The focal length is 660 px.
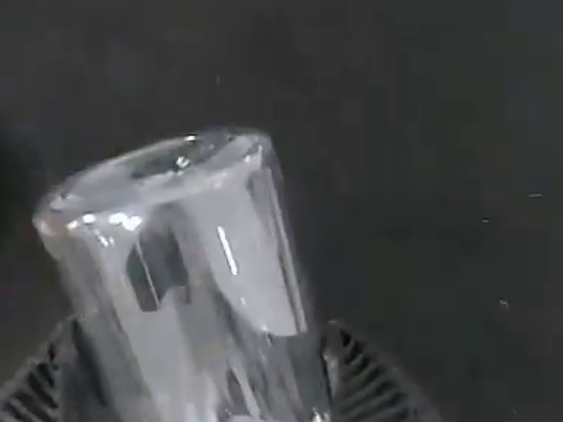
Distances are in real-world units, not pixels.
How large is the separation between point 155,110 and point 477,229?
0.104 meters

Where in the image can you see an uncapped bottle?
(174, 265)

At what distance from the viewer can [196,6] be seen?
201 millimetres

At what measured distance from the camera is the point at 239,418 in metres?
0.115

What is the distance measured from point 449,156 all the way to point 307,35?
0.186 feet

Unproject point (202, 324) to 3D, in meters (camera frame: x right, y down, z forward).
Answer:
(-0.013, 0.019, 0.111)

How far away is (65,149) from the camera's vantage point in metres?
0.193

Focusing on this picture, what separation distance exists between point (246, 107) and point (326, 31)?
33 mm

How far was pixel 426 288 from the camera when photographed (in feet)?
0.677

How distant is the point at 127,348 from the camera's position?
0.112 m

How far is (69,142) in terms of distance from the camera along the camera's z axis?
193 millimetres

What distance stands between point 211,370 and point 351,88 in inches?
4.66

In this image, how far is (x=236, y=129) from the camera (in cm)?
19.9

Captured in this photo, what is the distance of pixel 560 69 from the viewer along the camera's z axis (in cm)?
21.6

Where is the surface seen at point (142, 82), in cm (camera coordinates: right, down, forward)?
(-4.1, -3.8, 19.7)
